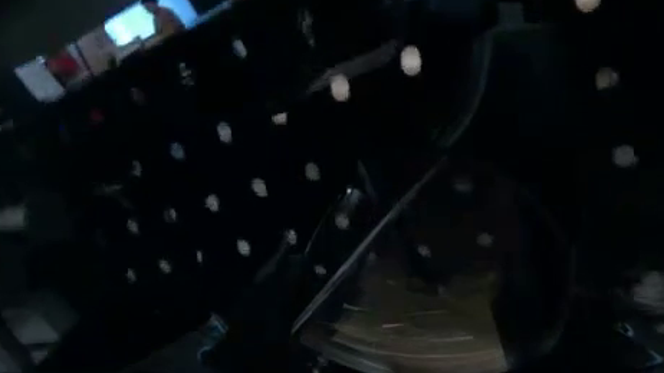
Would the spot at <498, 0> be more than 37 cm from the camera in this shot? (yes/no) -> no
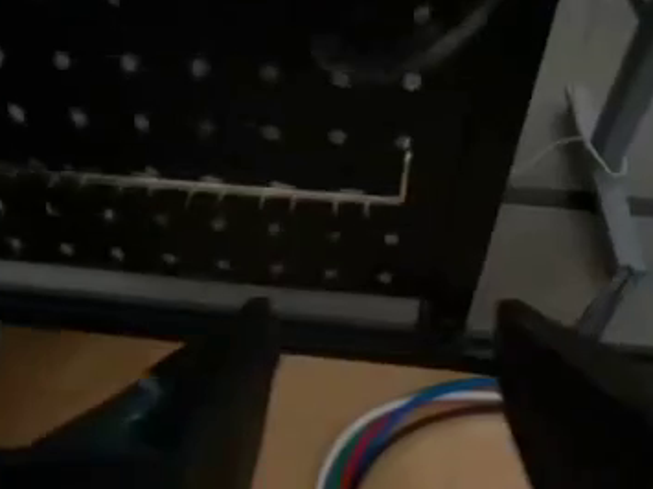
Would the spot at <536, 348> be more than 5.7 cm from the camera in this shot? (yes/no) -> yes
